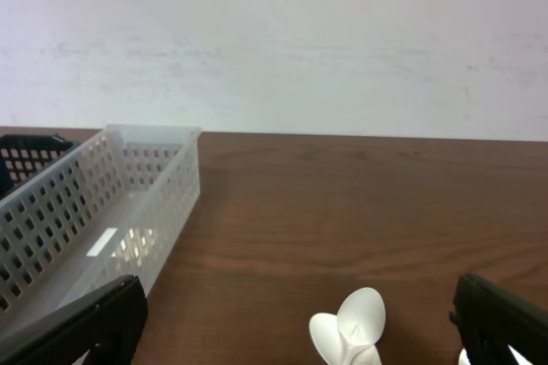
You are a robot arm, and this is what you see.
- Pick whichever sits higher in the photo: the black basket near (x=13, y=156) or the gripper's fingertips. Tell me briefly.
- In the photo, the black basket near (x=13, y=156) appears higher than the gripper's fingertips.
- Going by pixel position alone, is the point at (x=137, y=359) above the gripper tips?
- No.
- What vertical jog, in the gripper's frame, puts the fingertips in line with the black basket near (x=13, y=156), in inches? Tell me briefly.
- It's 2.4in down in the gripper's frame.
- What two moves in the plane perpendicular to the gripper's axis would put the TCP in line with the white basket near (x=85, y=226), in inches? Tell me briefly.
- You'd move 9.1in to the left and 4.9in down.
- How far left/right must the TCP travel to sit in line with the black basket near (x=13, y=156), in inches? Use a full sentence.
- To be in line with the black basket near (x=13, y=156), the fingertips should slide 13.0in to the left.
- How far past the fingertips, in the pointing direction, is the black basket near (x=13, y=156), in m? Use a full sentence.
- In the pointing direction, the distance still to close between the jaws and the black basket near (x=13, y=156) is 0.285m.
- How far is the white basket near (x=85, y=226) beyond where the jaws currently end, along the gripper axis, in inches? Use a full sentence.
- The along-axis distance from the fingertips to the white basket near (x=85, y=226) works out to 9.3in.
